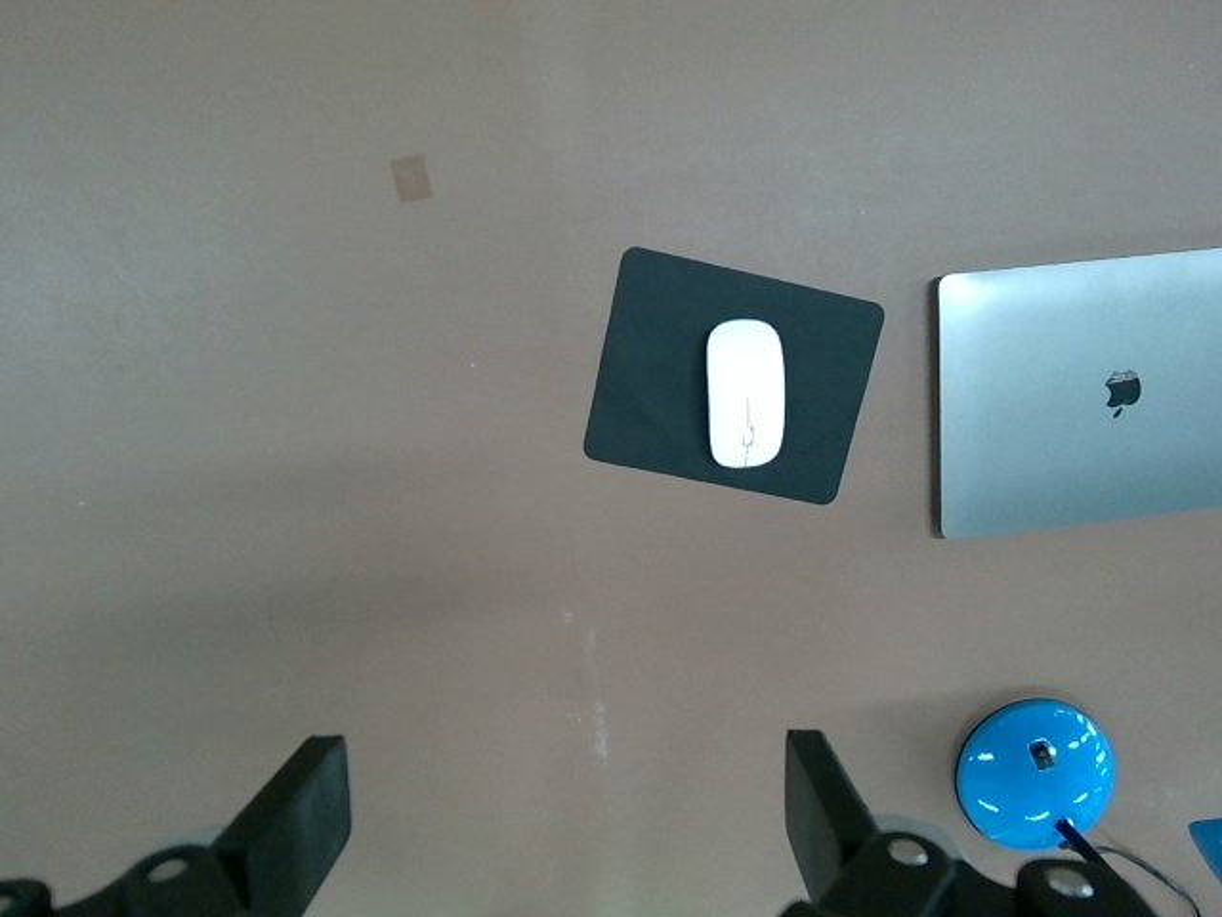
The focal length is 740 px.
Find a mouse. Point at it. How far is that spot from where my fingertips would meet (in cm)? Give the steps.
Where the fingertips would meet: at (570, 746), depth ≈ 16.4 cm
Mouse: at (745, 358), depth ≈ 55.8 cm
Forward = object depth - fingertip depth = 55.8 - 16.4 = 39.4 cm
Right of the fingertips ≈ 10.7 cm
Down from the fingertips ≈ -14.4 cm
Straight-line distance = √(forward² + right² + down²) = √(39.4² + 10.7² + (-14.4)²) = 43.3 cm
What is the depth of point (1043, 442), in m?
0.595
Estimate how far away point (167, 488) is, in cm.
55.8
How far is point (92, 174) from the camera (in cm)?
51.3
